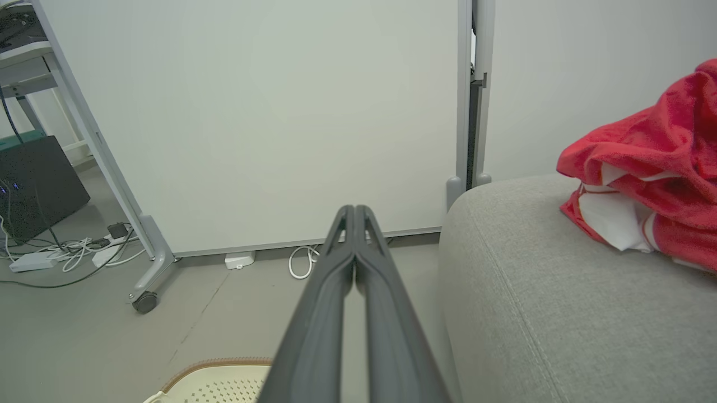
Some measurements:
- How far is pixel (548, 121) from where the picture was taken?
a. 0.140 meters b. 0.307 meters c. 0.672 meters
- c.
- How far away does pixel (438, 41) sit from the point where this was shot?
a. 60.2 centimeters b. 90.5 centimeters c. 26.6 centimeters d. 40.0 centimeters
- a.
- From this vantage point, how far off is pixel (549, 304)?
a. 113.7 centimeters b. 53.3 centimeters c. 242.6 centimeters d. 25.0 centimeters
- d.
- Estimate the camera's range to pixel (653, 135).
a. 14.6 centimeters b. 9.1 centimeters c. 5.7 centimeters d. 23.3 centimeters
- d.
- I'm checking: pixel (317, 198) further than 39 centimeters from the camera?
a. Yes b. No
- a.
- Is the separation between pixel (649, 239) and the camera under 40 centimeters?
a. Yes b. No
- a.
